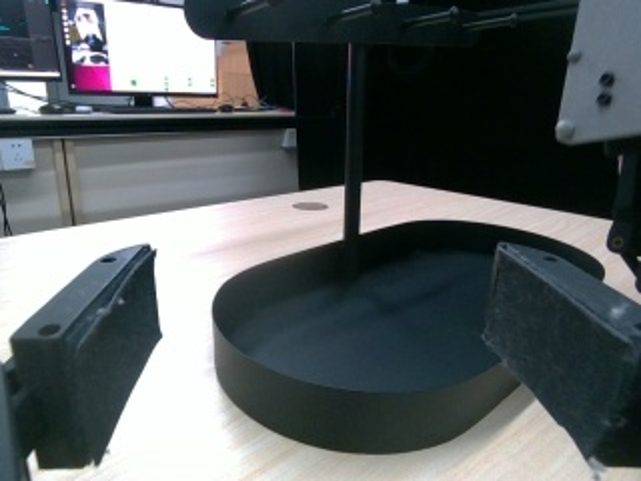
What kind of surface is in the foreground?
A light wooden tabletop

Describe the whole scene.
A black tray with rounded ends sits on a pale wooden table, with a dark post holding up a black top piece that has thin metal rods. Two dark gripper jaws reach in from the left and right. Behind the table are computer monitors on another desk and a large dark area.

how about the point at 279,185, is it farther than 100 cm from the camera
Yes.

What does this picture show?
A robot gripper's two black jaws are open in front of a black rounded tray with a post rising from it, on a light wooden table.

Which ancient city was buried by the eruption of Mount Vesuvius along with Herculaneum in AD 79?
Pompeii

